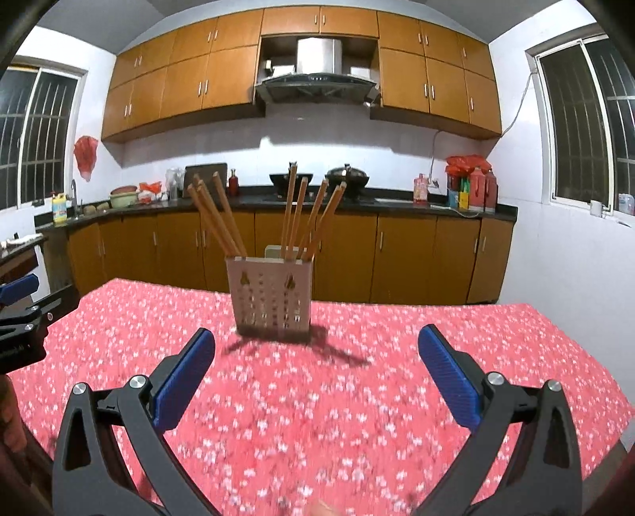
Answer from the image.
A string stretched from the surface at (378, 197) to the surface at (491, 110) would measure 1.4 metres.
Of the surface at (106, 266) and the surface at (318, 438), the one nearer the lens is the surface at (318, 438).
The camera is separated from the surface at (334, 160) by 1.9 metres.
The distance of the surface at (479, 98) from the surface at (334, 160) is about 1.4 metres.
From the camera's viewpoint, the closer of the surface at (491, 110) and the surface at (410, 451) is the surface at (410, 451).
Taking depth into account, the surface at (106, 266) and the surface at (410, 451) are 2.0 metres apart.
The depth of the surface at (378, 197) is 2.0 metres.
